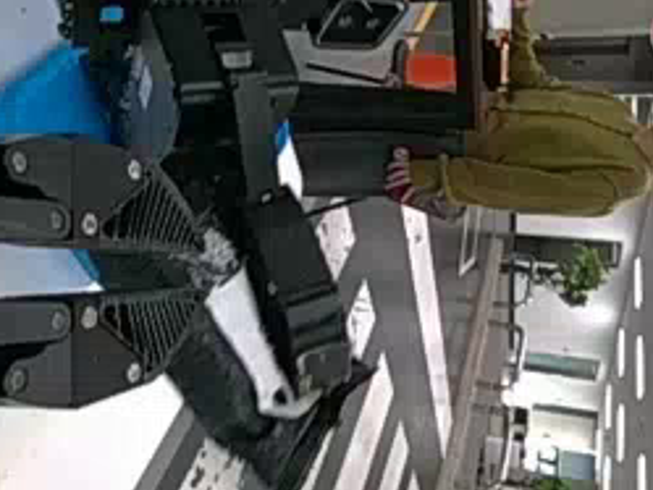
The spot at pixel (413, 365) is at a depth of 473.1 cm.
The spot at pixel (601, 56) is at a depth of 684.1 cm.
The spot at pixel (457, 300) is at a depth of 651.3 cm.
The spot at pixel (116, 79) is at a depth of 52.9 cm.
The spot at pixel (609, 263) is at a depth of 771.8 cm.
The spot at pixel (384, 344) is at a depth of 395.5 cm.
